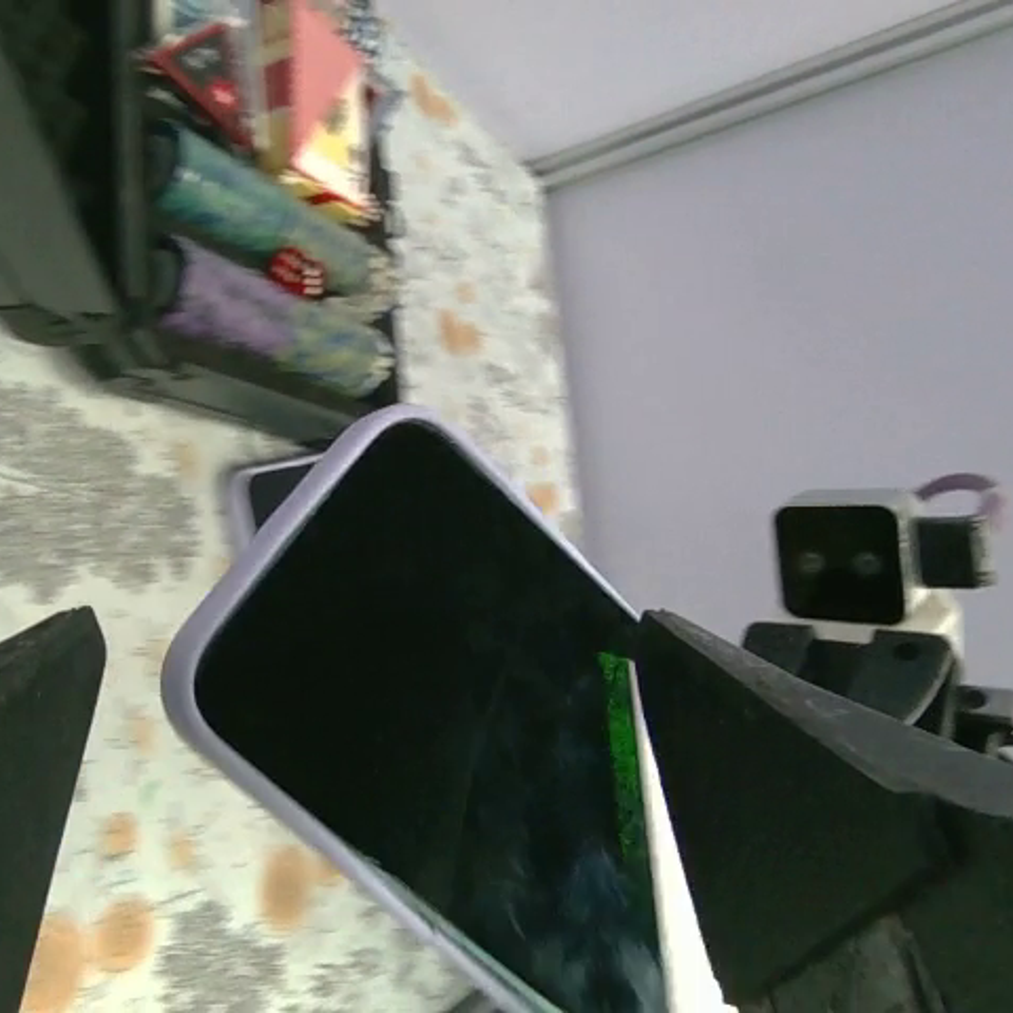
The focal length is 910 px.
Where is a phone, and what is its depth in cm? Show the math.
Location: (402, 674)
Endpoints: (359, 886), (611, 590)
Size in pixels = √((611 − 359)² + (886 − 590)²) = 389 px
True size ≈ 7.4 cm
Depth = focal length × true size / size in pixels = 910 × 7.4 / 389 = 17.3 cm
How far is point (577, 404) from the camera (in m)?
0.944
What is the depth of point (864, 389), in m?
0.798
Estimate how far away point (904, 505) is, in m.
0.286
